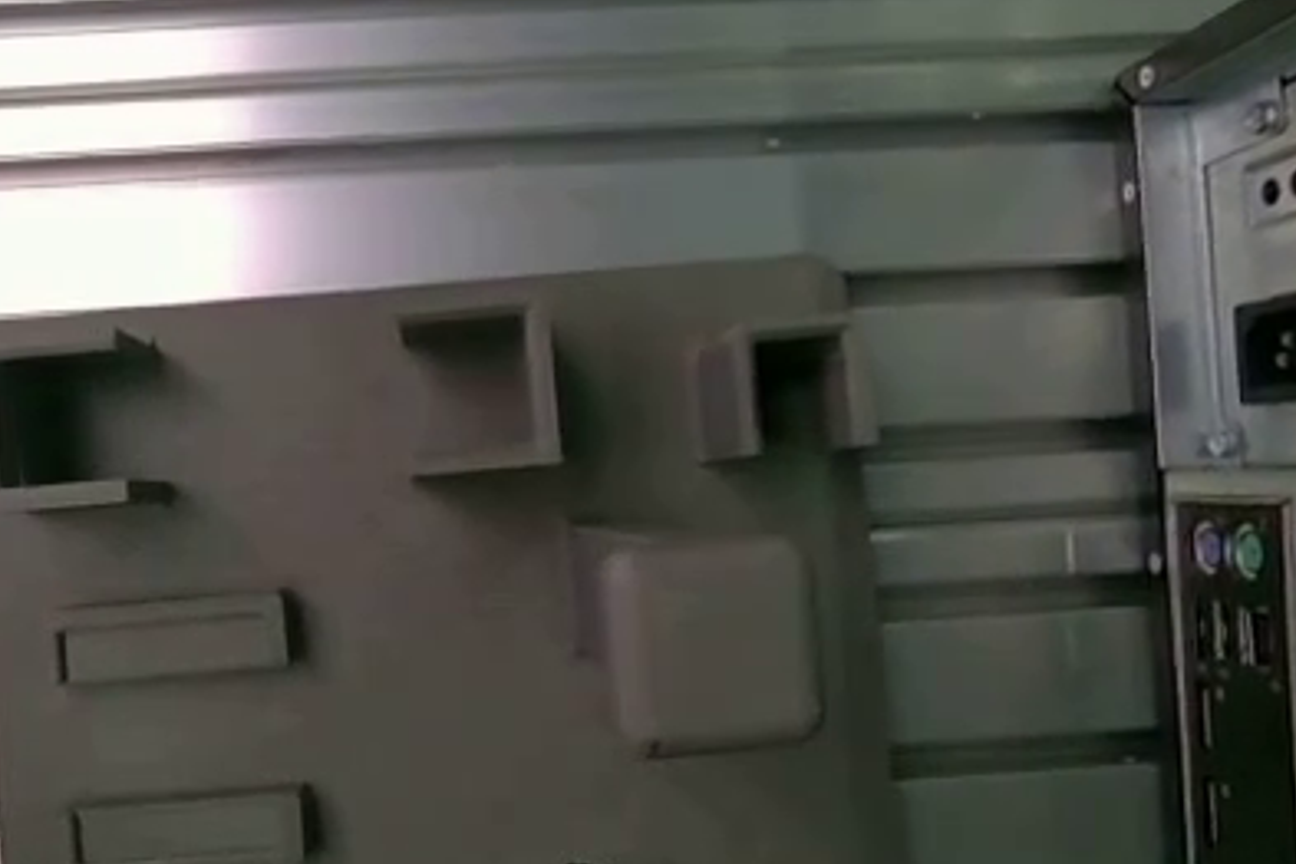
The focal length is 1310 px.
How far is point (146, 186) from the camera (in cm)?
32.7
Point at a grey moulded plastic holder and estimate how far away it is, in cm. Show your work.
Pixel: (826, 387)
Endpoints: (694, 398), (868, 379)
Size in pixels = sqrt((868 - 694)^2 + (398 - 379)^2) = 175 px
True size ≈ 4.1 cm
Depth = focal length * true size / size in pixels = 1310 * 4.1 / 175 = 30.7 cm
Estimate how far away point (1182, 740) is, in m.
0.318
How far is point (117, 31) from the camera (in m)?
0.329
